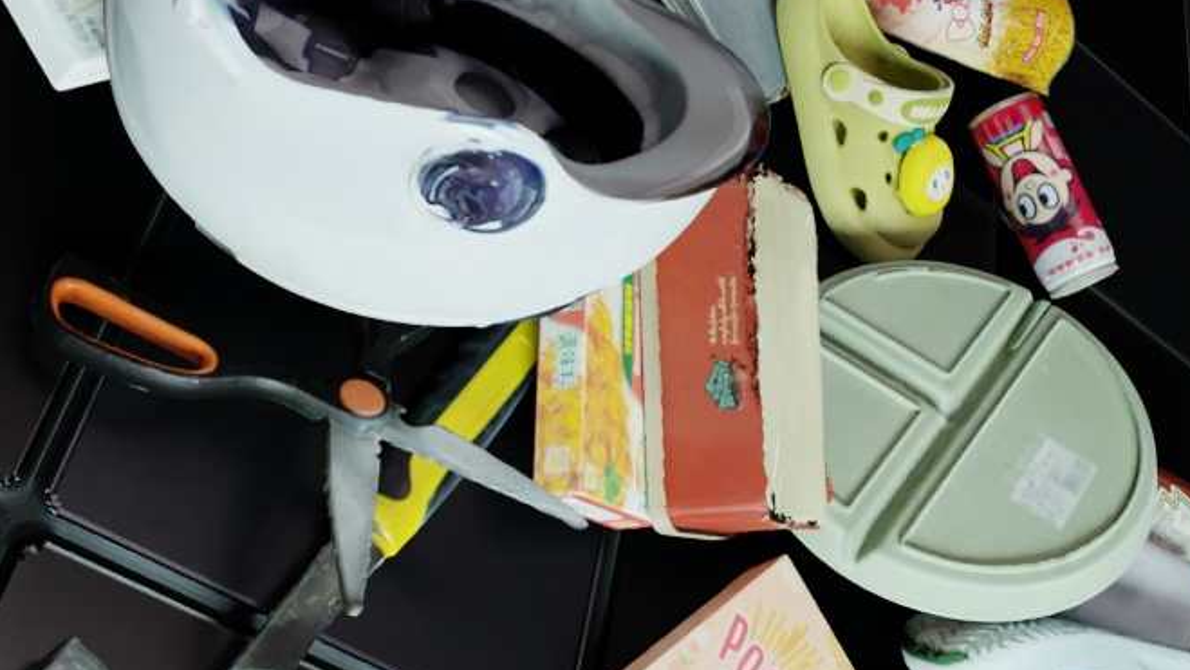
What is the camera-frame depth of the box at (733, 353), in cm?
78.8
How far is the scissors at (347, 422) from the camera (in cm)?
66.0
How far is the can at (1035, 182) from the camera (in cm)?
112.5
